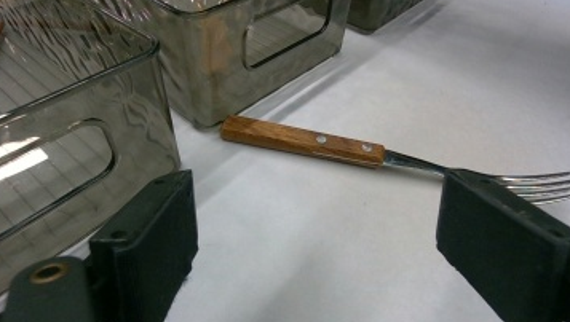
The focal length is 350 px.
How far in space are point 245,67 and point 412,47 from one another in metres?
0.180

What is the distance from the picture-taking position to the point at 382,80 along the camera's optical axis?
0.893ft

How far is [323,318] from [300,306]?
0.011m

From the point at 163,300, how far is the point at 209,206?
10.8 centimetres

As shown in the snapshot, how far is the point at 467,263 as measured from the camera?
8.6cm

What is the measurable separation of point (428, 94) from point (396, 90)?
0.025 m

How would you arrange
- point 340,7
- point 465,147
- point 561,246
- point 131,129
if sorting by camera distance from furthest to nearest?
point 340,7, point 465,147, point 131,129, point 561,246

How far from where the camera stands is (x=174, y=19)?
0.546 feet

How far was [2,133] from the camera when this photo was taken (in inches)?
4.33

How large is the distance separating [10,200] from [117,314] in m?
0.150

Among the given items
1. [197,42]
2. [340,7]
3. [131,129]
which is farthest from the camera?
[340,7]

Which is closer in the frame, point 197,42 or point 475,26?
point 197,42

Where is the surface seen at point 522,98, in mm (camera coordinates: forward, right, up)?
(270, 189, 50)

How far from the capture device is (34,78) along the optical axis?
240 mm

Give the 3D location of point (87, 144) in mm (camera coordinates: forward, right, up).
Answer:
(202, -115, 10)

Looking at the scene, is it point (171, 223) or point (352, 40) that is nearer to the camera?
point (171, 223)

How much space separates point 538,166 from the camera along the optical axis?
21.9 cm

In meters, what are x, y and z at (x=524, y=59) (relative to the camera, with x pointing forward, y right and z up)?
(0.312, 0.219, 0.093)

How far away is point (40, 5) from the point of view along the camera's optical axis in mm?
207

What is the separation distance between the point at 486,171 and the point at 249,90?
0.158m

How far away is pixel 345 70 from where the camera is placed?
0.910 ft

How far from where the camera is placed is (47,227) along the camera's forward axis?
0.141m

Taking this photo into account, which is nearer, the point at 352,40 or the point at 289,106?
the point at 289,106
